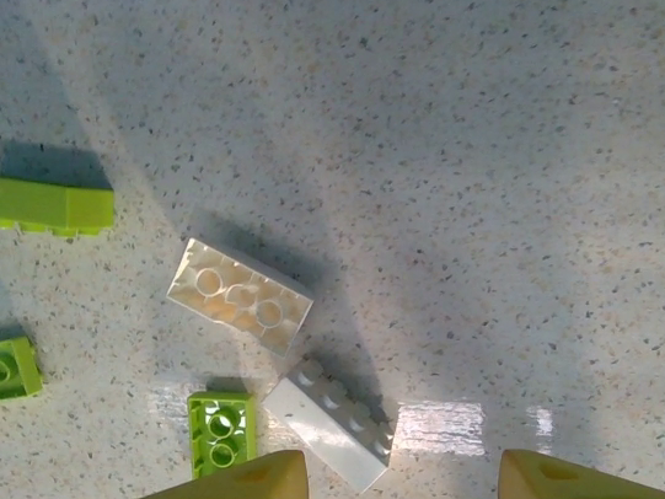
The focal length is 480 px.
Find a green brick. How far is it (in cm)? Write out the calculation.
Position in the image: (20, 376)
Opposite edges: (20, 337), (20, 396)
Apparent span = 396 - 337 = 59 px
True span ≈ 3.2 cm
Depth = focal length * true span / apparent span = 480 * 3.2 / 59 = 26.0 cm
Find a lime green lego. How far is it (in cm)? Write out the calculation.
Position in the image: (223, 429)
Opposite edges: (191, 435), (255, 430)
Apparent span = sqrt((255 - 191)^2 + (435 - 430)^2) = 64 px
True span ≈ 3.4 cm
Depth = focal length * true span / apparent span = 480 * 3.4 / 64 = 25.5 cm
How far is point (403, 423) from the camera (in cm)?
24.9
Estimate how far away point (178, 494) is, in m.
0.072
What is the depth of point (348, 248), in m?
0.237
